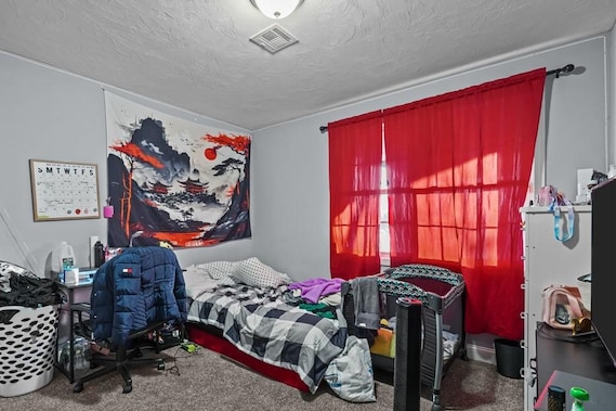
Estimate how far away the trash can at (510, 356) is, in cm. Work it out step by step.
Opposite edges: (508, 339), (508, 378)
Actual size ≈ 29.6 cm
Size in pixels = 378 − 339 = 39 px
Focal length ≈ 320 px
Depth = focal length × actual size / size in pixels = 320 × 29.6 / 39 = 242.9 cm
